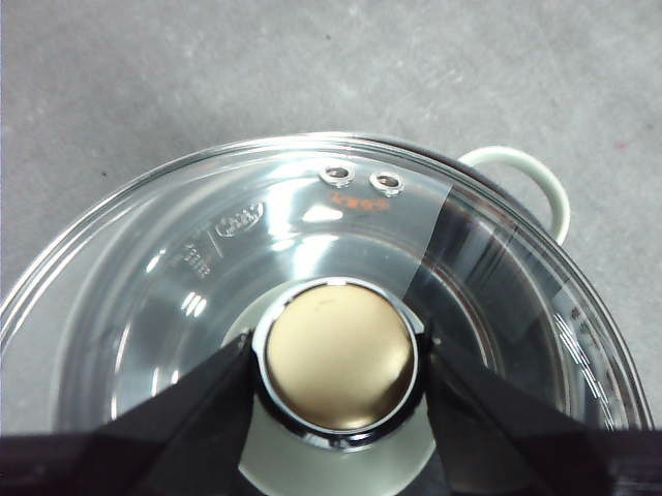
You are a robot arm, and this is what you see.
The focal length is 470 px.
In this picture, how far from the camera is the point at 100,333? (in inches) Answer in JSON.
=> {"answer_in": 8.0}
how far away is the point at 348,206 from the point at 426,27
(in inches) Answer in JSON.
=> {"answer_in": 11.3}
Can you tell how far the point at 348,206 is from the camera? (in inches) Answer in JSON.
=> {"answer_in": 9.4}
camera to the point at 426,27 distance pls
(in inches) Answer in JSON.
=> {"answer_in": 17.4}
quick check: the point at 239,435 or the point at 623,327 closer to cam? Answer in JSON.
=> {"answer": "point at 239,435"}
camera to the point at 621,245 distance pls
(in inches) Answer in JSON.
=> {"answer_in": 15.2}
